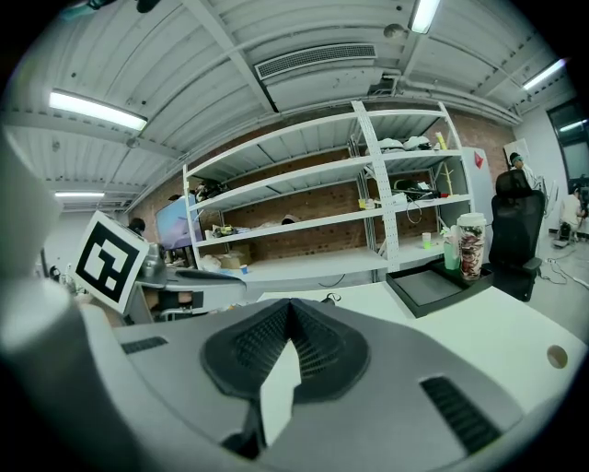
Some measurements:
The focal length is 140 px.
(1) Guess how far the point at column 216, row 138 is from the lens. Use m.
Solution: 1.8 m.
(2) I need to know which of the point at column 373, row 175 and the point at column 322, row 147 is farther from the camera.
Solution: The point at column 322, row 147.
(3) the depth at the point at column 243, row 161? Use m.
Solution: 1.5 m.
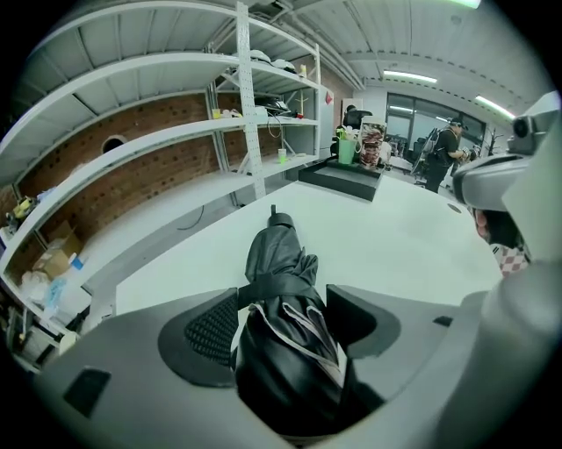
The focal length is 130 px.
(4) Guess how far the point at column 230, row 234 is from the lens. Use m.
Solution: 0.2 m.
(5) I need to know which of the point at column 386, row 283 and the point at column 347, row 243 is farther from the camera.
Solution: The point at column 347, row 243.
(6) the depth at the point at column 222, row 127? Use m.
Solution: 0.7 m.
